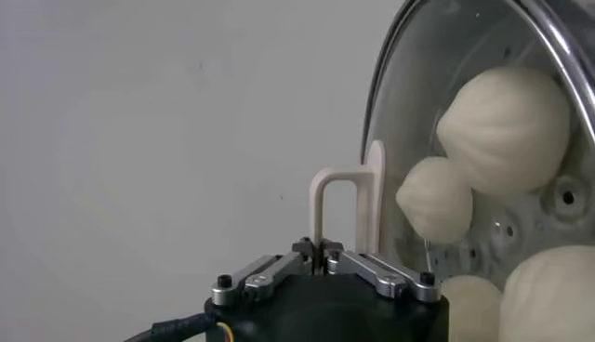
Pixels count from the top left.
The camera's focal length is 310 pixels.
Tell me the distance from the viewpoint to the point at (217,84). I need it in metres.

roughly 0.500 m

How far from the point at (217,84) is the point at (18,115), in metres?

roughly 0.339 m

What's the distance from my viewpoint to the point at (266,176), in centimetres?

roughly 53.2 cm

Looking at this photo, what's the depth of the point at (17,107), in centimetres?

roughly 50.3 cm

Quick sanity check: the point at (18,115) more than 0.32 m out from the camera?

yes

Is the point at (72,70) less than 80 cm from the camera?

yes

